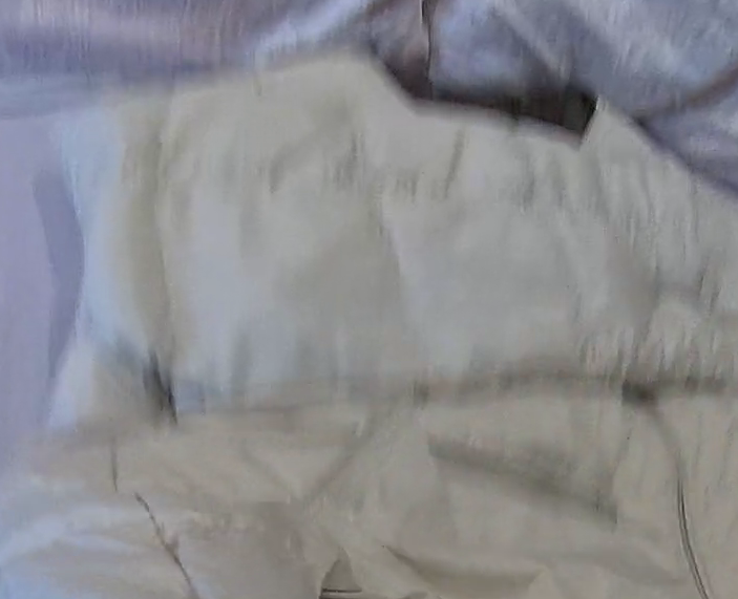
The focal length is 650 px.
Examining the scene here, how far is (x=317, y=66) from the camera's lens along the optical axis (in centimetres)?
41.3

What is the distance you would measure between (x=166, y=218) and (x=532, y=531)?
198 mm

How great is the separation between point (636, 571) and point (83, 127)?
34.0cm

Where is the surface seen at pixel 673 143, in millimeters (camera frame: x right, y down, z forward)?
(292, -159, 557)

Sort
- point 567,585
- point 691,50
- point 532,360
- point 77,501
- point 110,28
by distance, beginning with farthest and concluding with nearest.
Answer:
point 691,50
point 110,28
point 532,360
point 567,585
point 77,501

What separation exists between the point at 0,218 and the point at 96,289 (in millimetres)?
119

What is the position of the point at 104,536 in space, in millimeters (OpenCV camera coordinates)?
(-52, 46, 114)

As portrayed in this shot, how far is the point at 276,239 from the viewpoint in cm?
26.2

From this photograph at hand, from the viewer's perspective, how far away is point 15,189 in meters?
0.325

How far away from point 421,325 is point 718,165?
0.471 meters

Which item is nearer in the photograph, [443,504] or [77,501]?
[77,501]

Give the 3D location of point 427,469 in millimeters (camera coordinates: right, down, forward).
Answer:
(23, 62, 236)

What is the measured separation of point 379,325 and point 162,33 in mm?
271

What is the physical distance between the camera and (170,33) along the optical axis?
0.397 metres

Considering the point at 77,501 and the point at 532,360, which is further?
the point at 532,360

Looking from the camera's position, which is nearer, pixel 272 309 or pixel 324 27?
pixel 272 309

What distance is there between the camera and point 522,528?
0.774 feet

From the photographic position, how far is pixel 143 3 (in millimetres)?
379

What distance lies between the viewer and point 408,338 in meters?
0.263

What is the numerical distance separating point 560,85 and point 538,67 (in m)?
0.029

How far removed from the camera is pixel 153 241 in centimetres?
25.9

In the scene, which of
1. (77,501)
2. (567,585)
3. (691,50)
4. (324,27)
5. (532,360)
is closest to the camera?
(77,501)

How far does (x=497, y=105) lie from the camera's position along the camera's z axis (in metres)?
0.490
